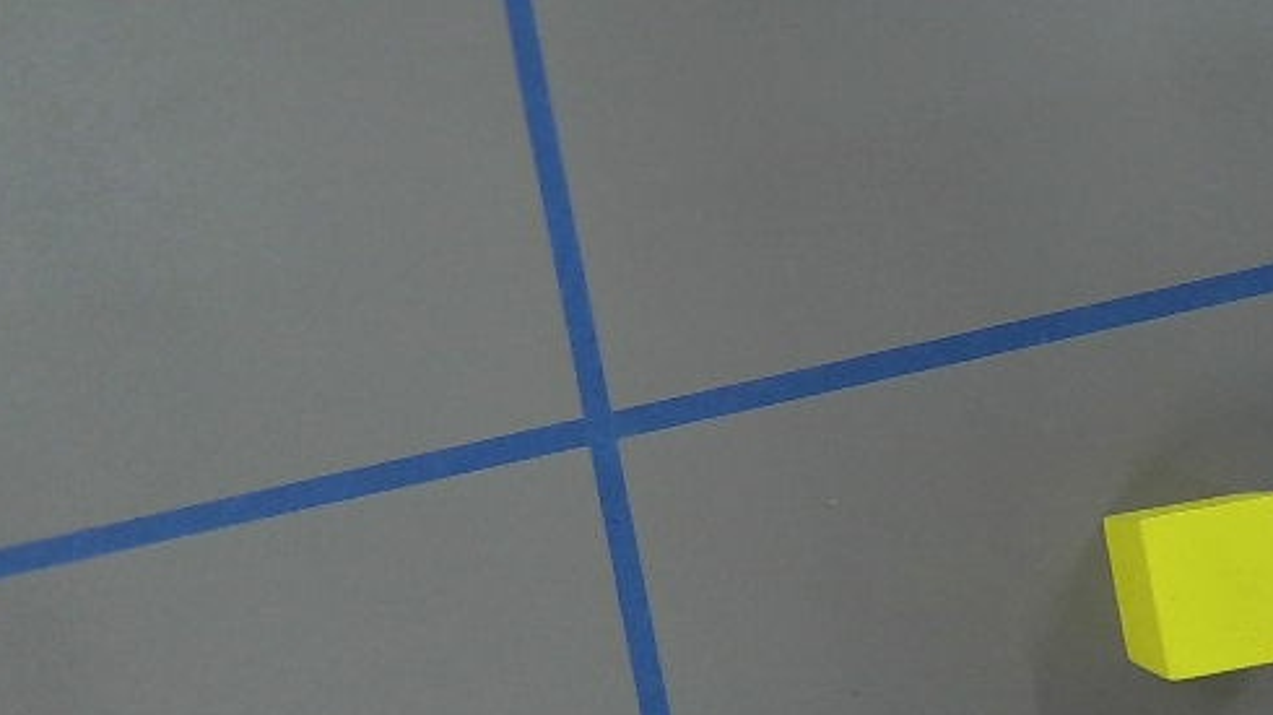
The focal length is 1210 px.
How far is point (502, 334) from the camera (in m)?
0.42
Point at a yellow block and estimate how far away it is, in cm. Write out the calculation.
Position in the image: (1211, 573)
Edges: (1199, 501), (1230, 670)
Apparent size = √((1230 − 1199)² + (670 − 501)²) = 172 px
True size ≈ 5.1 cm
Distance = focal length × true size ÷ apparent size = 1210 × 5.1 ÷ 172 = 35.9 cm
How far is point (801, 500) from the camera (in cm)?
41.8
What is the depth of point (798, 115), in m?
0.43
